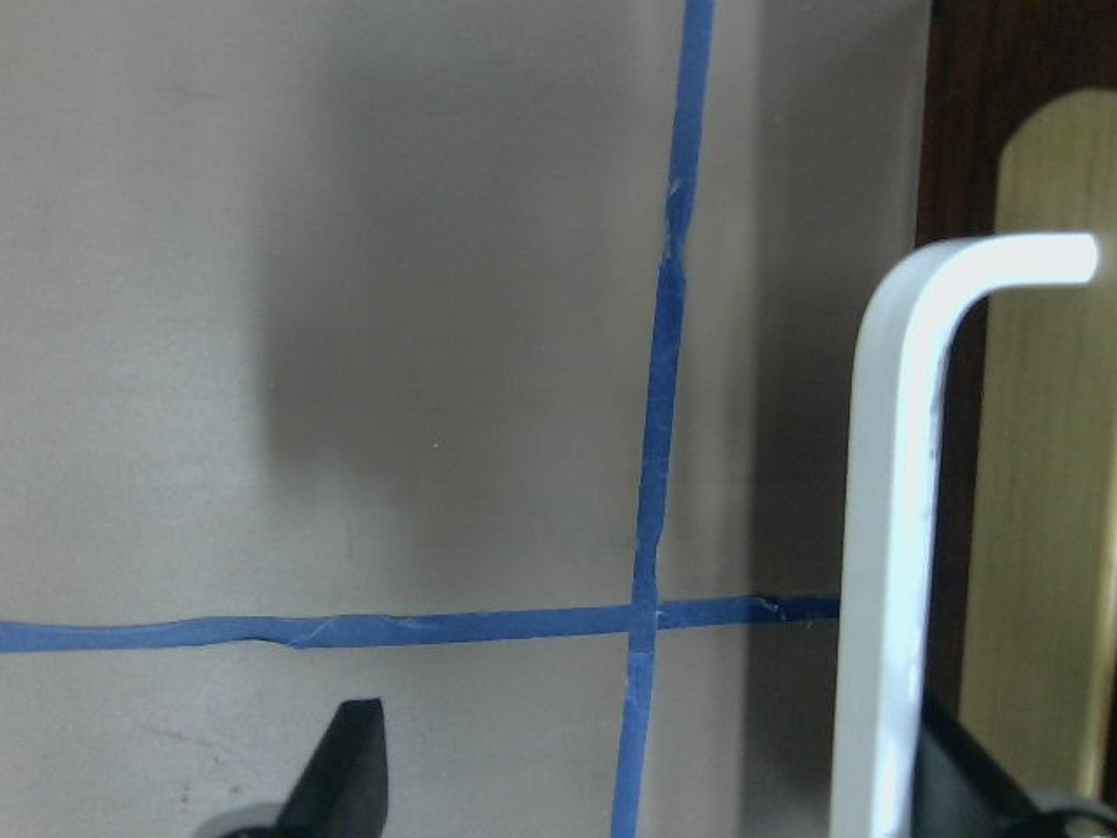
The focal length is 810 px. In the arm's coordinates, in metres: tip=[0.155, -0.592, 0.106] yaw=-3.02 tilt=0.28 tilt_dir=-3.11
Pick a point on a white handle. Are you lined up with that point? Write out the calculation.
White handle: at (890, 526)
Where the gripper would land: (509, 551)
Error right in the picture ≈ 0.046 m
Error up in the picture ≈ 0.038 m
Picture right, in the arm's axes = (cos(yaw), sin(yaw)) = (cos(-3.02), sin(-3.02)) = (-0.993, -0.121)
Picture up, in the arm's axes = (-sin(yaw), cos(yaw)) = (0.121, -0.993)
Move = error right × picture right + error up × picture up = 0.046 × (-0.993, -0.121) + 0.038 × (0.121, -0.993) = (-0.041, -0.043) m
New position = tip + move = (0.155, -0.592) + (-0.041, -0.043) = (0.114, -0.635) m
Distance to move = √((-0.041)² + (-0.043)²) = 0.059 m
Lined up (within 0.02 m)? 0.059 ≥ 0.02, so no
